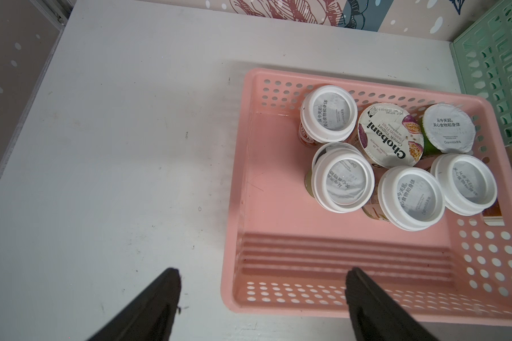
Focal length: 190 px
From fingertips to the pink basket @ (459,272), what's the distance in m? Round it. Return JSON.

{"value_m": 0.34}

